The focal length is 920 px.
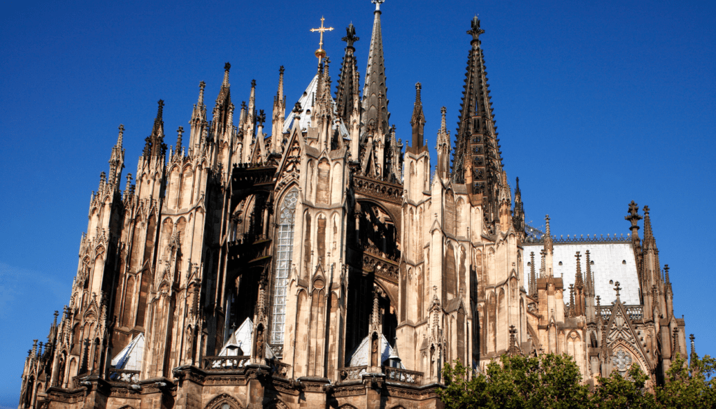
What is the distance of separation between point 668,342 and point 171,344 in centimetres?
3415

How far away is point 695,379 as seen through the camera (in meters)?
38.7

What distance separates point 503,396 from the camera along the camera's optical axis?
1475 inches

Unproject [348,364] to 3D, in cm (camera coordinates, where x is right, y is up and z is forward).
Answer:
(-45, -758, 4350)

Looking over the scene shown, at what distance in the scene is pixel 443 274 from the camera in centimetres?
4525

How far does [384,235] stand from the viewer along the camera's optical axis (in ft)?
178

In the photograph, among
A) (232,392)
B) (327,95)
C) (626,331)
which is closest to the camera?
(232,392)

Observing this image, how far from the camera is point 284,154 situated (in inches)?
1966

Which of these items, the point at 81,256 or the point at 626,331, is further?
the point at 626,331

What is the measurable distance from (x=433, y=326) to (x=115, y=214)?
18.4 metres

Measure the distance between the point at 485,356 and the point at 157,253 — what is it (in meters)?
17.8

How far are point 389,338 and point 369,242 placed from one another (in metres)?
6.02

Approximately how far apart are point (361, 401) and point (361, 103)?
96.6ft

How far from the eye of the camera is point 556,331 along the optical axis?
54.3 m

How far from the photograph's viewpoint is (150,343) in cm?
4138

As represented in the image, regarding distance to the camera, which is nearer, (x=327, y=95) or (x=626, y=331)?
(x=327, y=95)

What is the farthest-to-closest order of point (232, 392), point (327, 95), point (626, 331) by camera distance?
1. point (626, 331)
2. point (327, 95)
3. point (232, 392)

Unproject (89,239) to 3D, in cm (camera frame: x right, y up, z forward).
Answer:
(-1418, -184, 4850)

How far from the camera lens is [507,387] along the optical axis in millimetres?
37250

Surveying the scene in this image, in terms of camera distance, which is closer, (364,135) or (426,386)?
(426,386)

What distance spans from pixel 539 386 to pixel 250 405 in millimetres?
11958

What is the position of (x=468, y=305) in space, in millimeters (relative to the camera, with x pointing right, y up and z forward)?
(5530, -5059, 45875)

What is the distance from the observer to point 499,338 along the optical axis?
161 ft
